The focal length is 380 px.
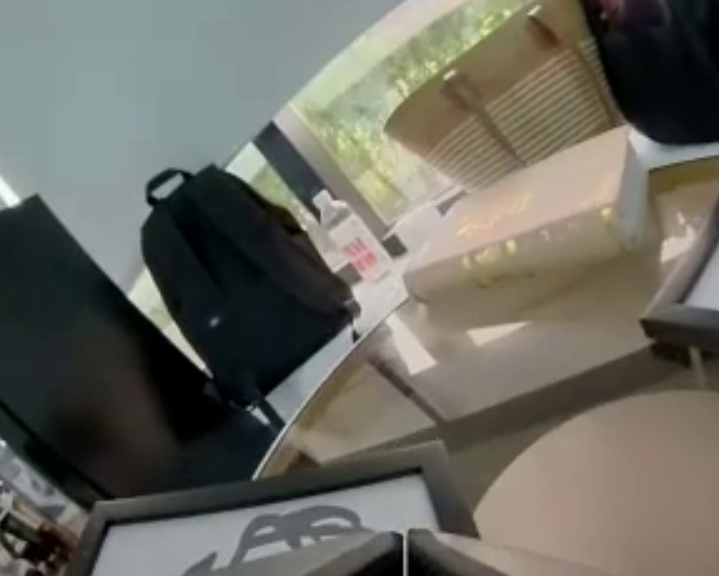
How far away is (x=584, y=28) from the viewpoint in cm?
44.6

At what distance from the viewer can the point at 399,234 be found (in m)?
0.70

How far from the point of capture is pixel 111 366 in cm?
74.3

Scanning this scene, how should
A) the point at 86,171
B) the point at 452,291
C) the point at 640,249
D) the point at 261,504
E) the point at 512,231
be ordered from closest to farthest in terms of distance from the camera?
the point at 261,504
the point at 640,249
the point at 512,231
the point at 452,291
the point at 86,171

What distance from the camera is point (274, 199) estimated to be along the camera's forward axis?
0.93m

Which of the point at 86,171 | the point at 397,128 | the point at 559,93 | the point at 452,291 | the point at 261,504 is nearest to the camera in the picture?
the point at 261,504

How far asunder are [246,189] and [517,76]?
0.59 m

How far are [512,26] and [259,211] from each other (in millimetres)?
585

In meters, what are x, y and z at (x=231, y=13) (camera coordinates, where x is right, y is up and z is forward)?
(-0.271, 0.570, 0.708)

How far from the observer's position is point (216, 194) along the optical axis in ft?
2.70

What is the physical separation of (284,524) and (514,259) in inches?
10.11

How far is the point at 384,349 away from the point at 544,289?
0.19 meters

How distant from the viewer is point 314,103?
3.122 ft

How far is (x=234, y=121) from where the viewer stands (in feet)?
2.70

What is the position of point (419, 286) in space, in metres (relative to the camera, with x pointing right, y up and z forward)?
(0.063, 0.002, 0.396)

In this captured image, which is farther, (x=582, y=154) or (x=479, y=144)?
(x=479, y=144)

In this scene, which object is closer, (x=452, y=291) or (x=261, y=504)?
(x=261, y=504)

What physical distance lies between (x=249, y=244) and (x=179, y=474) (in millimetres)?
515

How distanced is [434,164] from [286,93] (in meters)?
0.37

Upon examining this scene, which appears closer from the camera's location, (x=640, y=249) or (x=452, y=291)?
(x=640, y=249)

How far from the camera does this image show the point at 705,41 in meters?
0.29

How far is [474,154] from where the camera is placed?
1.831ft

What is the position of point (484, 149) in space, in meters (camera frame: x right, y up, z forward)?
(0.183, 0.213, 0.543)
